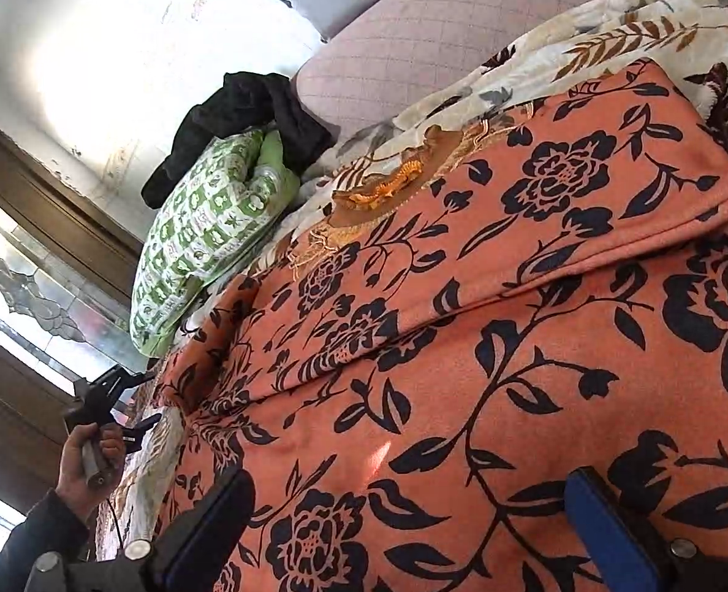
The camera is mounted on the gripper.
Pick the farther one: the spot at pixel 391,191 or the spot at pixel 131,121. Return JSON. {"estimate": "spot at pixel 131,121"}
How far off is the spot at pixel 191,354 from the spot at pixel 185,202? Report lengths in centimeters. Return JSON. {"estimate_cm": 34.7}
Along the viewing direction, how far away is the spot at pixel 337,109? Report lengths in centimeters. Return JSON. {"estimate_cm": 54.8}
